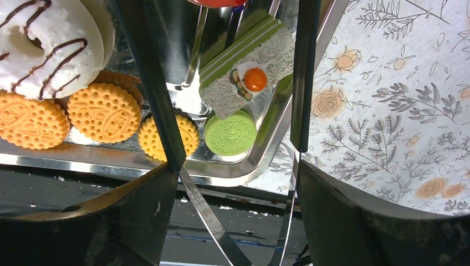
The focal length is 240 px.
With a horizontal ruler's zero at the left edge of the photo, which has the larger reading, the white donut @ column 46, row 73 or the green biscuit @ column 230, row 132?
the green biscuit

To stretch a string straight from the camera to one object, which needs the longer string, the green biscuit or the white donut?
the green biscuit

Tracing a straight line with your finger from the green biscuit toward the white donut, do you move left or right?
left

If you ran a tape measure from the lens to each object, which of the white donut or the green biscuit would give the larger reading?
the green biscuit

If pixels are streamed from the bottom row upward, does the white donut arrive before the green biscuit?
no

